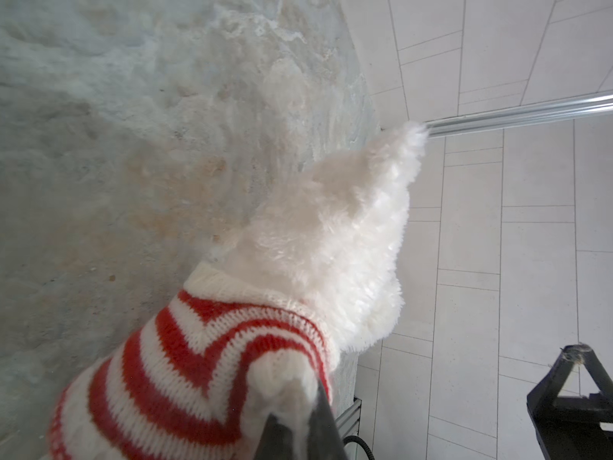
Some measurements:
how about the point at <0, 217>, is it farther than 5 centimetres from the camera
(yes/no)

Yes

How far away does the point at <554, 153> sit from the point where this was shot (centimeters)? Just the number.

63.7

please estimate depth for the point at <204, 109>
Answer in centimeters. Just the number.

22.1

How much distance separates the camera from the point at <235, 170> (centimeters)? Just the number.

25.3

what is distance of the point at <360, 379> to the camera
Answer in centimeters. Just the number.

69.6

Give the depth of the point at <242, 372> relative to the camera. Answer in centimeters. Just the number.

8.0

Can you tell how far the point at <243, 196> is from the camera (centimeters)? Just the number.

26.3

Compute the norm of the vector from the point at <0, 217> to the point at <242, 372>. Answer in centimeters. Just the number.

13.9

